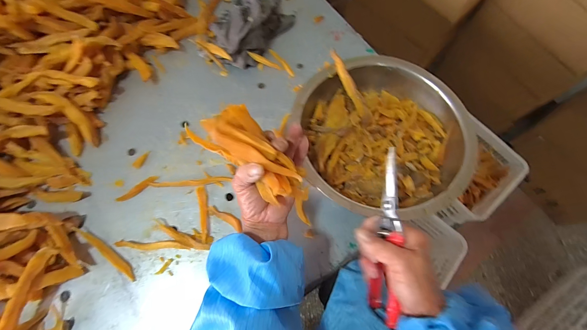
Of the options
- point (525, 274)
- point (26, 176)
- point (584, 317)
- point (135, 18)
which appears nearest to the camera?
point (26, 176)

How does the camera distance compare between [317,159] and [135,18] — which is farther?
[135,18]

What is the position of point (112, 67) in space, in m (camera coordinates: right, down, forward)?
(-0.355, -0.191, 0.503)

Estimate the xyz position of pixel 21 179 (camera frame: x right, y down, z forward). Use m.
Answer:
(-0.464, 0.024, 0.438)

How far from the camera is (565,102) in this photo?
40.07 inches

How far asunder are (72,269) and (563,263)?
1.76 meters

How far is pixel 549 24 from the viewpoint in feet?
2.69

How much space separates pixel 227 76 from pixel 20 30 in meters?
0.35

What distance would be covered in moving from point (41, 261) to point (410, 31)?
1.25 meters

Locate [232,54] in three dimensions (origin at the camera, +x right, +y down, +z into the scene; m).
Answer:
(-0.121, -0.220, 0.510)

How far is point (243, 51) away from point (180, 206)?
32.6 centimetres

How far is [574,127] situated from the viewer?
3.350 ft

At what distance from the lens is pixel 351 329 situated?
1.143 feet

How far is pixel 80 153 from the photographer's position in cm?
46.4

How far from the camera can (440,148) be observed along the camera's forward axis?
44.6 cm

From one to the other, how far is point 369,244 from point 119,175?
43.5cm

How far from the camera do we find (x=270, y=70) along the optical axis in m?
0.54

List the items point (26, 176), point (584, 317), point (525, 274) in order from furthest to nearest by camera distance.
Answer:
point (525, 274) → point (584, 317) → point (26, 176)

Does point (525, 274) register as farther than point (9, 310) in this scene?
Yes

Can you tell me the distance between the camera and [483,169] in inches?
42.68

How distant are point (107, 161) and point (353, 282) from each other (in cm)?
46.8

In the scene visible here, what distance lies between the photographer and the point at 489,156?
42.39 inches

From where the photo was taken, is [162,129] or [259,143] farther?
[162,129]
